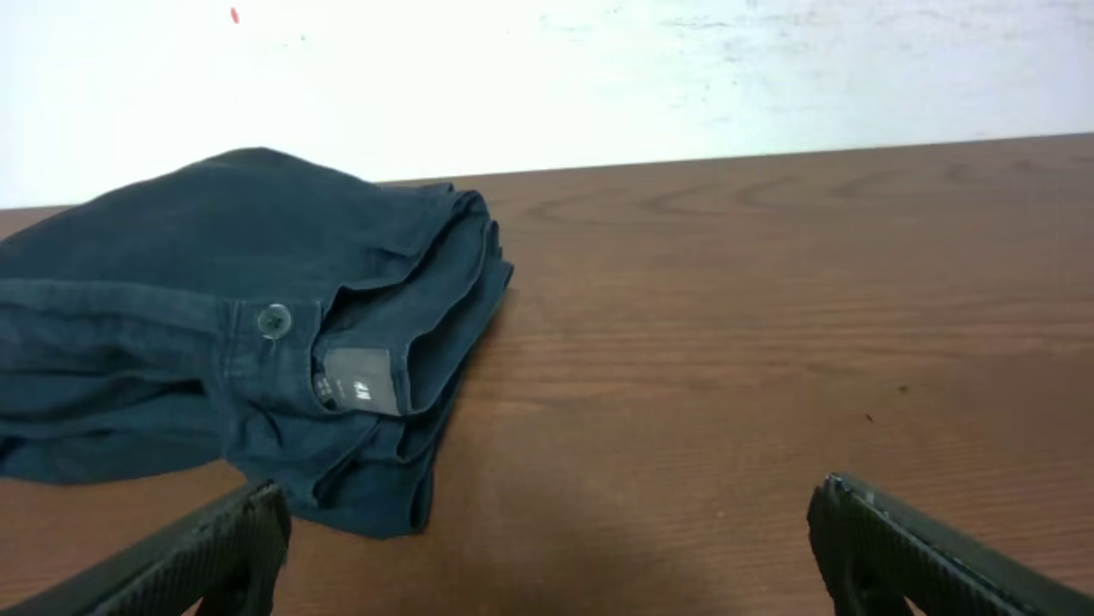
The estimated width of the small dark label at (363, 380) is 3.3cm.
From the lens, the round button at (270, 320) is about 24.8cm away.
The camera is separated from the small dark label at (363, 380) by 24.4cm.
